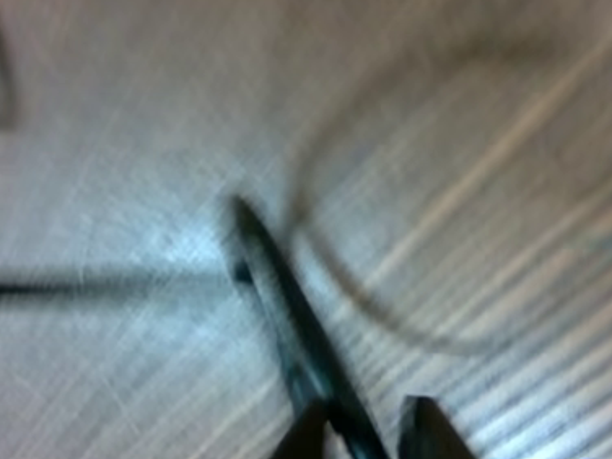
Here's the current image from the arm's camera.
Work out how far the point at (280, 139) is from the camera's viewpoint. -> approximately 15.4 centimeters
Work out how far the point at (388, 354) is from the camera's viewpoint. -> approximately 16.4 centimeters
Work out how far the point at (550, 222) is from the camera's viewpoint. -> approximately 13.0 centimeters
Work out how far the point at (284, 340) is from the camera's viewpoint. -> approximately 17.8 centimeters
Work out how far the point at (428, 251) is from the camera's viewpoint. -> approximately 14.7 centimeters
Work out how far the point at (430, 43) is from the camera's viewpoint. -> approximately 12.8 centimeters
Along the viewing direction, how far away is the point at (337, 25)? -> approximately 13.6 centimeters
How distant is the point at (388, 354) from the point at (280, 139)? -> approximately 7.3 centimeters
